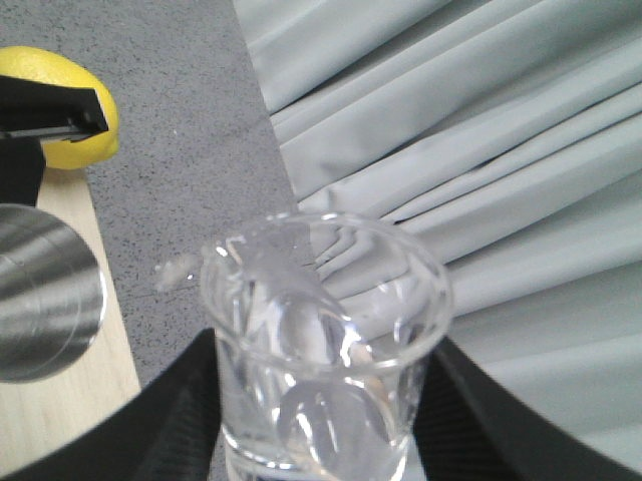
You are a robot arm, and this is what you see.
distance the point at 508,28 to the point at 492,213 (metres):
0.193
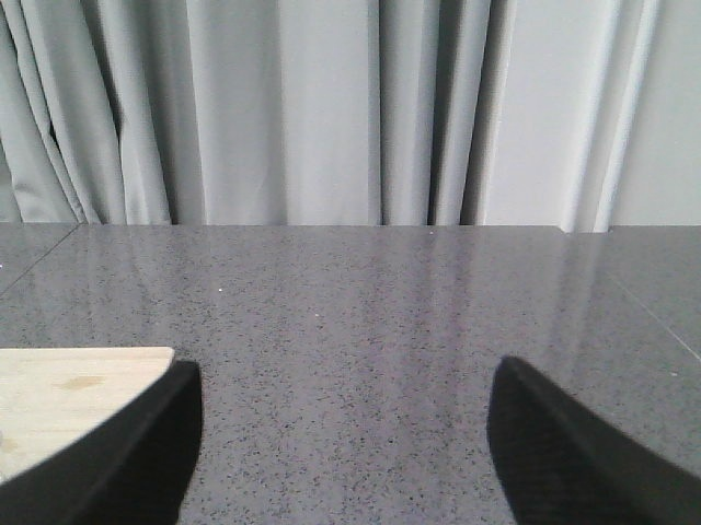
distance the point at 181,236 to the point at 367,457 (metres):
0.448
